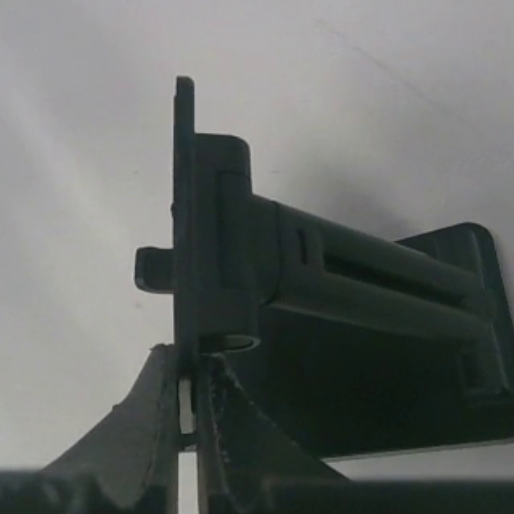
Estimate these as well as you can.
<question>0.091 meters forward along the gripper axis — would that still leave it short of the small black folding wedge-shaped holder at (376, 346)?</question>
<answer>No</answer>
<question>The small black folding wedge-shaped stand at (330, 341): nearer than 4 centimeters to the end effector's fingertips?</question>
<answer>No</answer>
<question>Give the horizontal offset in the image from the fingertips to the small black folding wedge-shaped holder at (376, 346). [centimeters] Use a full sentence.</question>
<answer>The arm's lateral step to align the jaws with the small black folding wedge-shaped holder at (376, 346) is 6.3 centimeters to the right.</answer>
